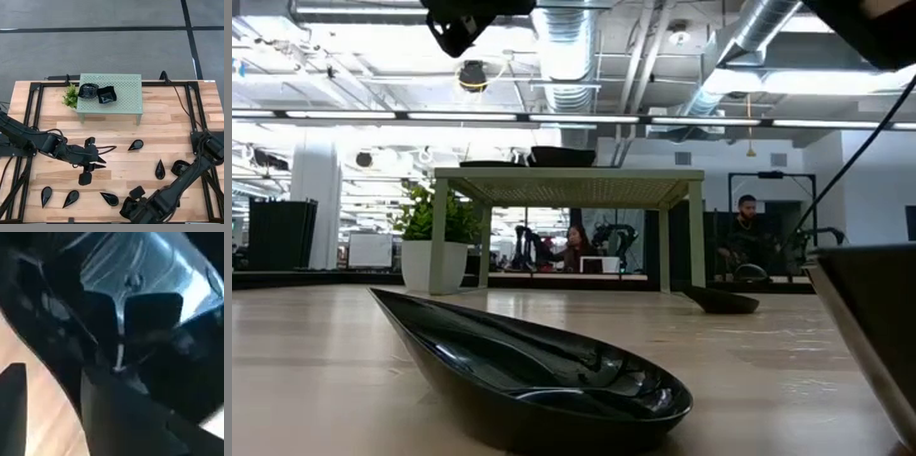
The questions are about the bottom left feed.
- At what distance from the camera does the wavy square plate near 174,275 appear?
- 14.0 centimetres
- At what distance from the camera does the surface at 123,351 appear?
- 14.2 centimetres
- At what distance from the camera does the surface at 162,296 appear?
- 14.1 centimetres
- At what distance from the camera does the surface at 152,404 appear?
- 8.6 centimetres
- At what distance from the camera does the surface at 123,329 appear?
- 14.1 centimetres
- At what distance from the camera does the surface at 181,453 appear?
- 6.6 centimetres
